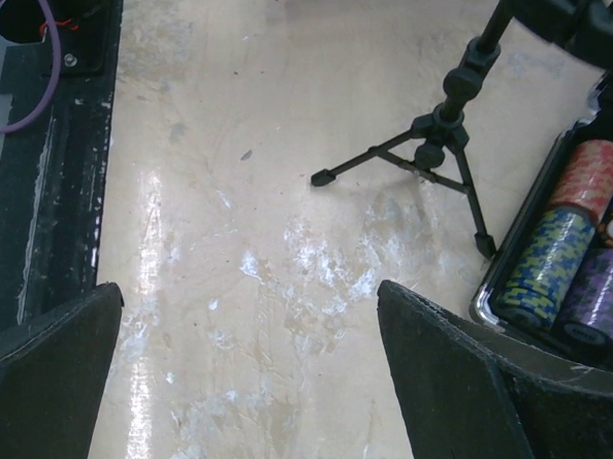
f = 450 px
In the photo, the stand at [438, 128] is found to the right of the gripper.
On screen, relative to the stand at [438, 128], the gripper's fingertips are lower.
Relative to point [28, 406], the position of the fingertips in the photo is higher.
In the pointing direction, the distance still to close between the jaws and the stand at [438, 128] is 8 in.
